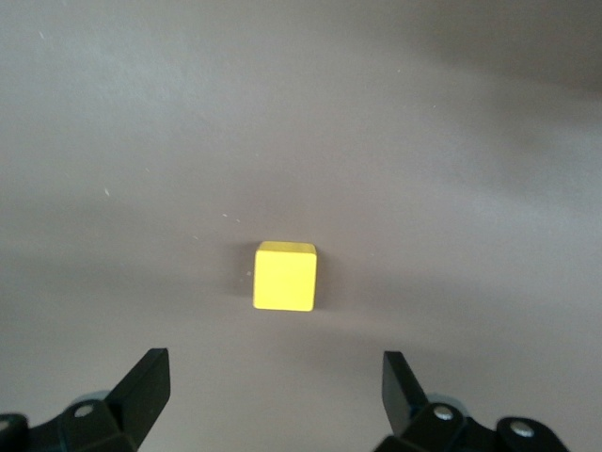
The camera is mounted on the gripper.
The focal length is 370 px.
How wide is the yellow block where the fingers would close on it?
Answer: 4.9 cm.
What's the distance from my viewpoint to the yellow block?
Answer: 29.6 cm.
